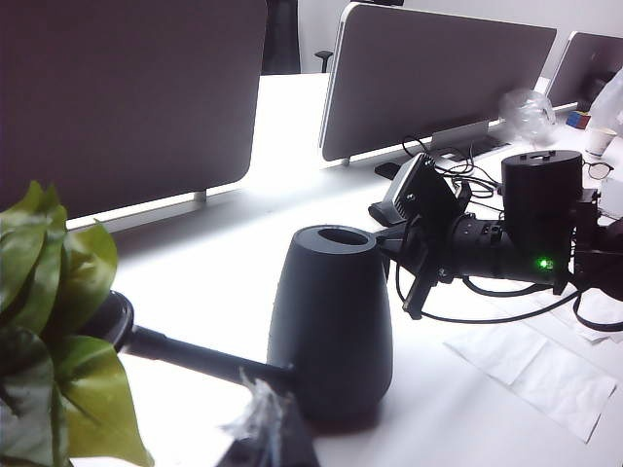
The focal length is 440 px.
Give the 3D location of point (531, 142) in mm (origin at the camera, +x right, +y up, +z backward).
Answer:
(729, 319, -1533)

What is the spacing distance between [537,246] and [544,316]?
0.35 meters

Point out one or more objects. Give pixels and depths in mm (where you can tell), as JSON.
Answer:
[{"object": "crumpled clear bag", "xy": [526, 112]}, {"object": "paper cup", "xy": [600, 142], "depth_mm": 1561}]

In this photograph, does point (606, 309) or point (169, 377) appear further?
point (606, 309)

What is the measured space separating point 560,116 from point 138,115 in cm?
198.3

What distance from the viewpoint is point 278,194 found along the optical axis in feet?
2.88

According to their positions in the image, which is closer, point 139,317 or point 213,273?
point 139,317

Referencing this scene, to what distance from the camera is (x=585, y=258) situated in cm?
36.6

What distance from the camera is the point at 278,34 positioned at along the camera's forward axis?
2.35 metres

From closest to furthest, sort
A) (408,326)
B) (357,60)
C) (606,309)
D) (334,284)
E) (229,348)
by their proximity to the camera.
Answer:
(334,284) < (229,348) < (408,326) < (606,309) < (357,60)

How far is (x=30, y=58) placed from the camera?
505 mm

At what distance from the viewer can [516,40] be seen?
137.6cm

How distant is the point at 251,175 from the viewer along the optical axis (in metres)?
0.93

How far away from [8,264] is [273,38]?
2.38 meters

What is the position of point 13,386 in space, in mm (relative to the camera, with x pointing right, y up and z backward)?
(-121, -60, -174)

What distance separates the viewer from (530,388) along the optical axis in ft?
1.76

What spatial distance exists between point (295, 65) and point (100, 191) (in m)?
2.08

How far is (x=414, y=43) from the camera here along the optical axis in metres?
1.01
